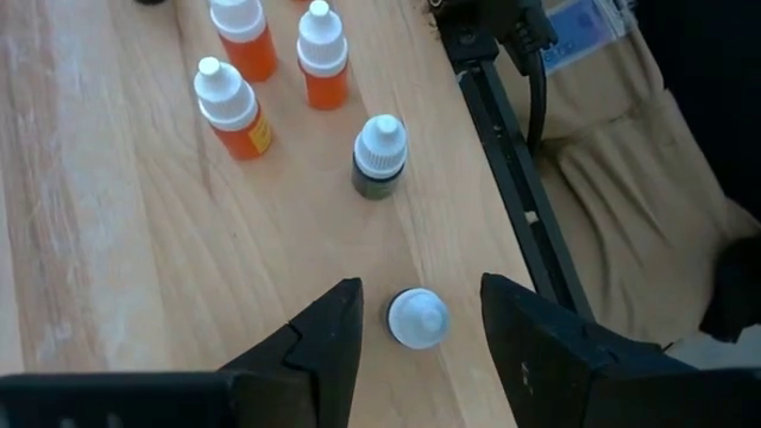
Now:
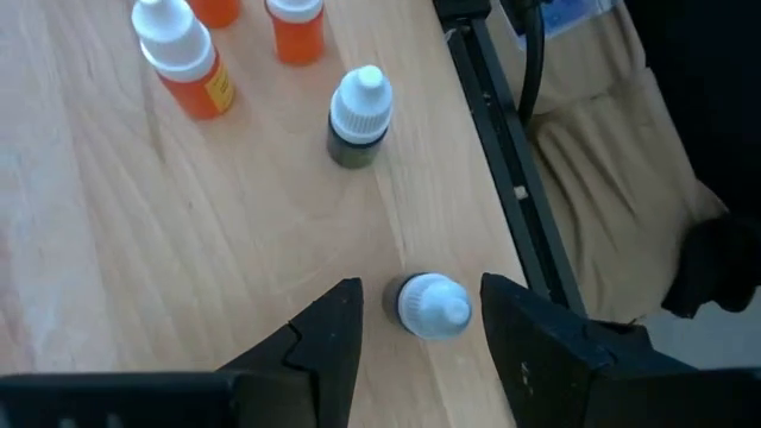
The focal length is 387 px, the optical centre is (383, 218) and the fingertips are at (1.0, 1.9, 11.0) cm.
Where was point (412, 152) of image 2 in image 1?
[427, 183]
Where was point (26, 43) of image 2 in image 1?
[106, 104]
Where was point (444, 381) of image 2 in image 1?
[461, 394]
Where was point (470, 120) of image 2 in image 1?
[481, 152]
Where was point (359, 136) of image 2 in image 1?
[380, 172]
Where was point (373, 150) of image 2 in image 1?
[393, 183]
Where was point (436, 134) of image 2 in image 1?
[451, 166]
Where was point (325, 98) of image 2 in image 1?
[350, 137]
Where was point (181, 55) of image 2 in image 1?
[230, 110]
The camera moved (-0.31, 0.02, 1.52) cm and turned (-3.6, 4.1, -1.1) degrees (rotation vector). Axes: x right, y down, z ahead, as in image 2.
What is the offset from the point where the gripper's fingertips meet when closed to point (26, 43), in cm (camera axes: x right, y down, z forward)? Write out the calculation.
Same point in image 1: (106, 104)
Lens distortion: small
Corrected for the turn = (106, 104) rotated by (3.6, -4.1, 1.1) degrees = (58, 64)
Shift in x = 58 − 26 = 32 px
Pixels from centre = 58 − 383 = -325 px
Depth = (focal length × move right − pixels from centre × move ahead) / shift = (387 × (-0.31) − (-325) × 1.52) / 32 = (-119.97 − (-494)) / 32 = 374.03 / 32 = 11.7 cm
Right of the camera ≈ -10.9 cm
Down from the camera ≈ -5.4 cm
From the fingertips = (right, down, depth) − fingertips = (-10.9, -5.4, 11.7) − (1.0, 1.9, 11.0) = (-11.9, -7.3, 0.7) cm
Is that point where the fingertips would close? no
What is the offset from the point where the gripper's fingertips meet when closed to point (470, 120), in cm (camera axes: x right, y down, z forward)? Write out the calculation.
Same point in image 1: (481, 152)
Lens distortion: small
Corrected for the turn = (481, 152) rotated by (3.6, -4.1, 1.1) degrees = (455, 130)
Shift in x = 455 − 470 = -15 px
Pixels from centre = 455 − 383 = 72 px
Depth = (focal length × move right − pixels from centre × move ahead) / shift = (387 × (-0.31) − 72 × 1.52) / (-15) = (-119.97 − 109.44) / (-15) = -229.41 / (-15) = 15.3 cm
Right of the camera = (x − centre x) × depth / focal length = (470 − 383) × 15.3 / 387 = 3.4 cm
Down from the camera = (y − centre y) × depth / focal length = (120 − 218) × 15.3 / 387 = -3.9 cm
From the fingertips = (right, down, depth) − fingertips = (3.4, -3.9, 15.3) − (1.0, 1.9, 11.0) = (2.4, -5.8, 4.3) cm
Is that point where the fingertips would close? no
